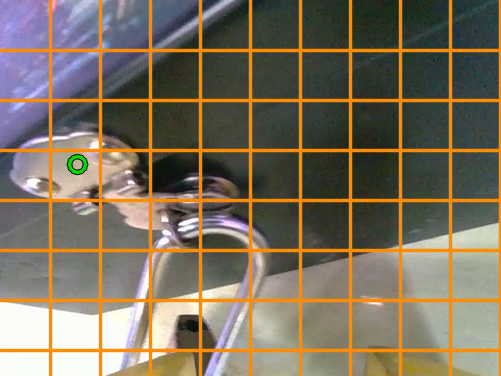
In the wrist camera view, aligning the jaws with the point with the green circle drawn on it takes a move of 0.031 metres to the left and 0.053 metres up.
